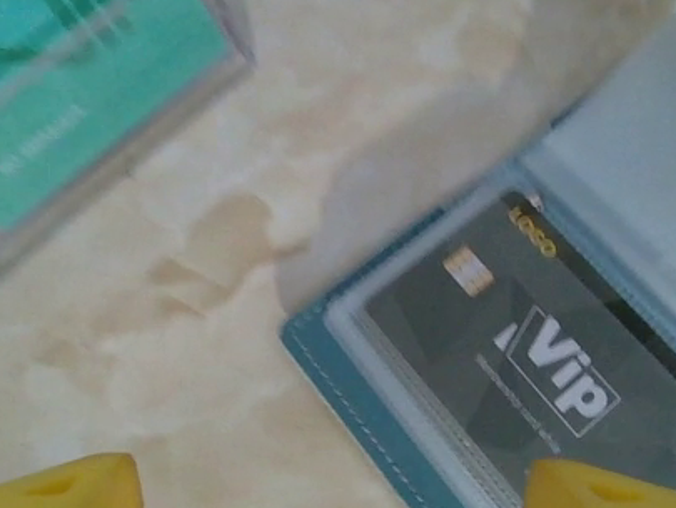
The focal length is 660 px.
If the green card at (4,62) were slid straight up to the top edge of the photo, would it still be in the left half?
A) no
B) yes
B
If the black card at (554,363) were nudged slightly to the left from the camera's view, would the black card at (554,363) and the green card at (4,62) end up closer together or further apart?
A) closer together
B) further apart
A
